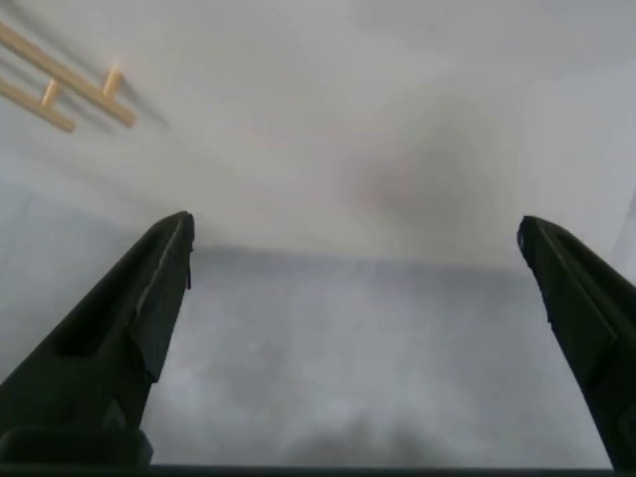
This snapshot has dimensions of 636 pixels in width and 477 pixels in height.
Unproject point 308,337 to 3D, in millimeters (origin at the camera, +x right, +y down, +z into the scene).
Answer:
(-19, 194, 859)

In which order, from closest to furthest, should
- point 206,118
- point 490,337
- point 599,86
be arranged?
point 599,86 < point 206,118 < point 490,337

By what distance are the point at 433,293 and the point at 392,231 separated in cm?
22.6

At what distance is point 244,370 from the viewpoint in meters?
0.91

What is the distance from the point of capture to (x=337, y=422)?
0.77 meters

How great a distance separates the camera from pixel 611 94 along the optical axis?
26.6 cm

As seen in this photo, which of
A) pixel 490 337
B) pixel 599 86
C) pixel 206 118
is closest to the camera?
pixel 599 86

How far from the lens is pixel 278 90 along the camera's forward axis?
0.34m

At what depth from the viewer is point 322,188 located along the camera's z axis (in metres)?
0.50

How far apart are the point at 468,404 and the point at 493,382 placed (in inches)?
2.08

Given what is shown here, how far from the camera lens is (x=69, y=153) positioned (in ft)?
1.85

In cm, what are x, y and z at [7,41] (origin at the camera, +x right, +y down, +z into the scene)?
(-24.0, -15.2, 33.8)

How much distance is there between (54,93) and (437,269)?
0.63m

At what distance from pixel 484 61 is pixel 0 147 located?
642 millimetres

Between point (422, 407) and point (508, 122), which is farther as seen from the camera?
point (422, 407)

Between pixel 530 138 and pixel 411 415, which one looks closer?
pixel 530 138

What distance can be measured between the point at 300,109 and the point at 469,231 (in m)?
0.29

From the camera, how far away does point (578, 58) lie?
0.806ft

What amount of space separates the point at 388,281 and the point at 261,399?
34.5 centimetres

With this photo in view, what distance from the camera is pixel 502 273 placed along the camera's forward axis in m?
0.72

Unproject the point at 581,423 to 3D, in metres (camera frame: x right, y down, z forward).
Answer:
(0.368, 0.258, 0.595)

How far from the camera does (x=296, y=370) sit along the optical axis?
847 millimetres

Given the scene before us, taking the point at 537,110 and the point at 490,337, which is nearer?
the point at 537,110
